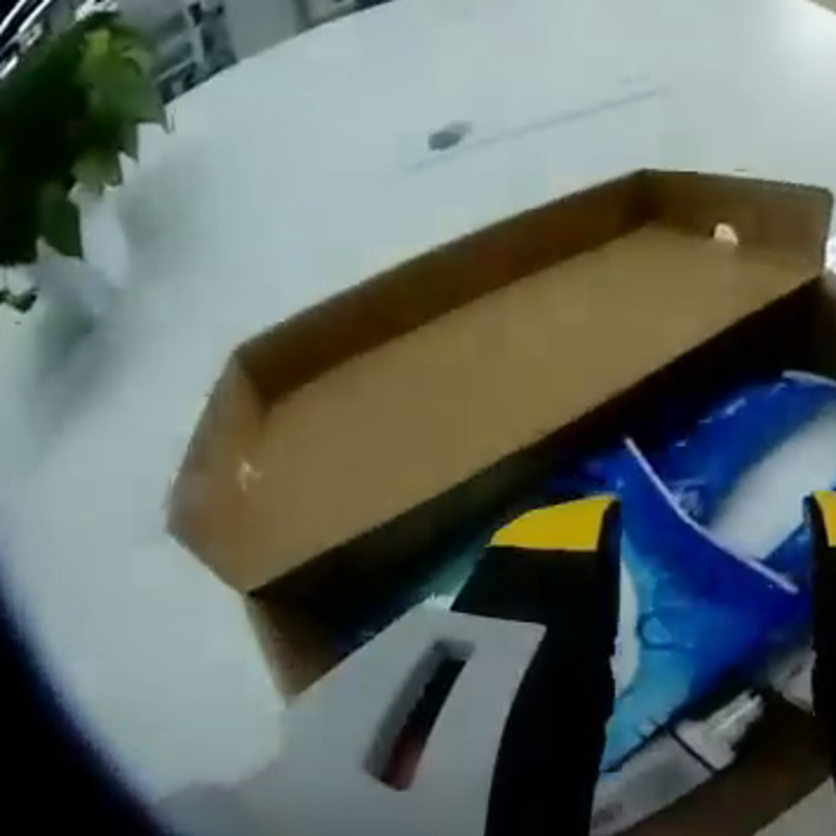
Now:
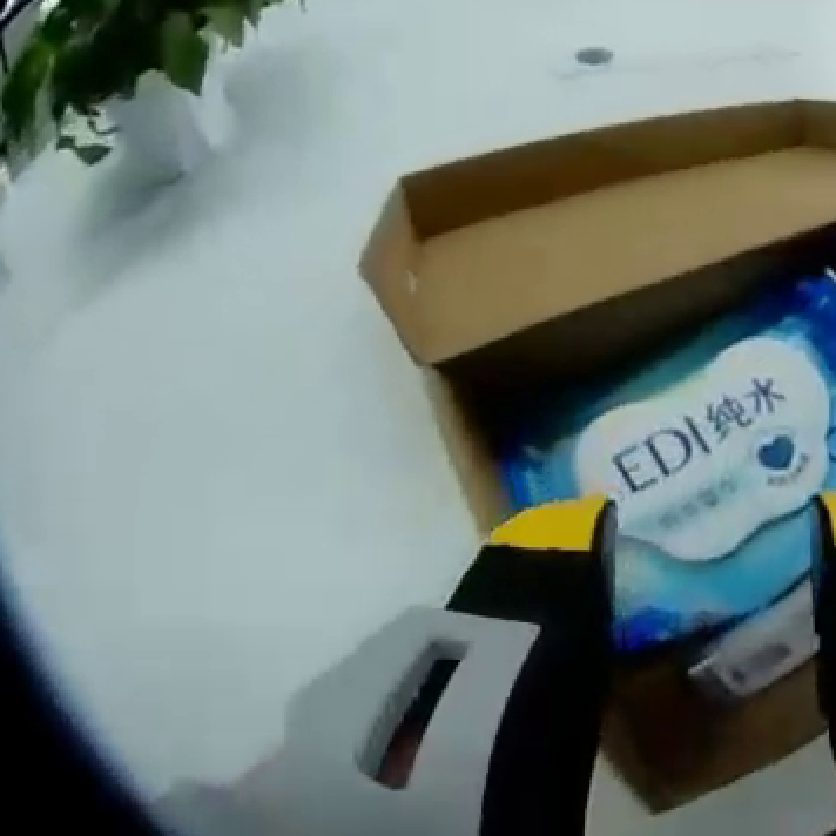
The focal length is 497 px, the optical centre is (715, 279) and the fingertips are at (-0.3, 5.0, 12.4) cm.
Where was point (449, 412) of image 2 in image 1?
[270, 641]
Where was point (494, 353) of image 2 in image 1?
[312, 569]
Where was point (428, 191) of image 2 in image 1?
[264, 356]
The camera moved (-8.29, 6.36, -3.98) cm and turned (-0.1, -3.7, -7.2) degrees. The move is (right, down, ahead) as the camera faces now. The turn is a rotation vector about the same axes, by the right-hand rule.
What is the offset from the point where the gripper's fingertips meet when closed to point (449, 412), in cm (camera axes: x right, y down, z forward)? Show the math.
Same point in image 1: (270, 641)
Lens distortion: too large to triangulate
Depth ≈ 13.2 cm
Right of the camera ≈ -8.1 cm
Down from the camera ≈ 4.0 cm
From the fingertips = (right, down, depth) - fingertips = (-8.1, 4.0, 13.2) - (-0.3, 5.0, 12.4) = (-7.8, -1.0, 0.8) cm
Between the fingers? no
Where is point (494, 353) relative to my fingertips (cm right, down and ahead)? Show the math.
Same point in image 1: (312, 569)
Lens distortion: too large to triangulate
Depth ≈ 15.3 cm
Right of the camera ≈ -7.4 cm
Down from the camera ≈ 2.5 cm
From the fingertips = (right, down, depth) - fingertips = (-7.4, 2.5, 15.3) - (-0.3, 5.0, 12.4) = (-7.1, -2.5, 2.9) cm
Between the fingers? no
